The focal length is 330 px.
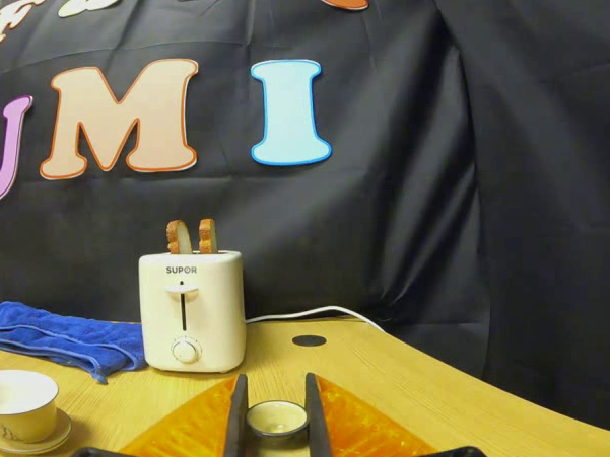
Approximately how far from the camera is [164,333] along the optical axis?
371 mm

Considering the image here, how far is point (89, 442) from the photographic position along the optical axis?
177 mm

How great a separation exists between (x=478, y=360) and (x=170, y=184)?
2.868ft

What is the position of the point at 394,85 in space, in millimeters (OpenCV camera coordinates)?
(231, -407, 731)

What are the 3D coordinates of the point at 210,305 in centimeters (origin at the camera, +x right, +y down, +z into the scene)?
(-11.6, 10.9, 38.3)

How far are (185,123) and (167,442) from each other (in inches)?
29.71

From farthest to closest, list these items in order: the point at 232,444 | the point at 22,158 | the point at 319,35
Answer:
the point at 319,35, the point at 22,158, the point at 232,444

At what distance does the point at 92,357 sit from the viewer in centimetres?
32.9

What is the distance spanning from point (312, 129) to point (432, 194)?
1.075ft

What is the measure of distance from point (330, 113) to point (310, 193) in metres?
0.230

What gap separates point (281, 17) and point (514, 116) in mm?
680

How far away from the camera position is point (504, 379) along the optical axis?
0.571 m

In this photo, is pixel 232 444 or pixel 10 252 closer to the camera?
pixel 232 444

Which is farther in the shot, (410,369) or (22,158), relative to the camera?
(22,158)

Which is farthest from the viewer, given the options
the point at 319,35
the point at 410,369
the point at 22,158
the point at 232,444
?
the point at 319,35

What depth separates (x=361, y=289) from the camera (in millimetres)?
716

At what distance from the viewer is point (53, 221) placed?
0.619m

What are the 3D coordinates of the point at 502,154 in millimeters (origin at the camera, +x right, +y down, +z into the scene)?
(456, -192, 635)

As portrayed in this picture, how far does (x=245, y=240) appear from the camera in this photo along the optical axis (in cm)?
70.2

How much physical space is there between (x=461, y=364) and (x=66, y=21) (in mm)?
1567

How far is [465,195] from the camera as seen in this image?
2.371 feet

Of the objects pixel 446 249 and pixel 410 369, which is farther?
pixel 446 249

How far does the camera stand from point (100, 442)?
0.602 feet
